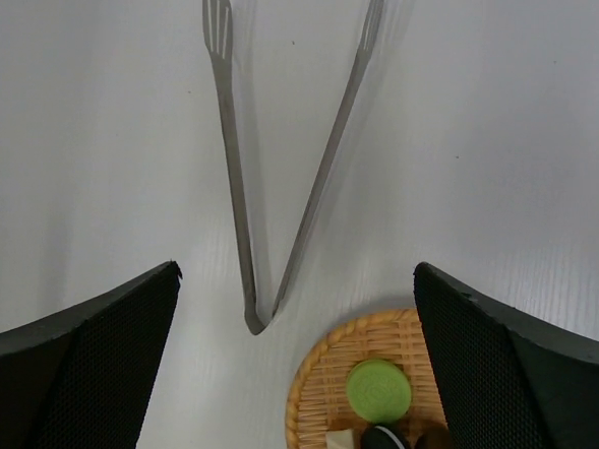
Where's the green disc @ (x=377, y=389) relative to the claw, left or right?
right
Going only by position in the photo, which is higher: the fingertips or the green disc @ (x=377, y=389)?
the fingertips
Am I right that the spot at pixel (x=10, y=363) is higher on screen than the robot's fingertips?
no
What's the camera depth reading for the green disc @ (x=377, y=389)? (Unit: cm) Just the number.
27
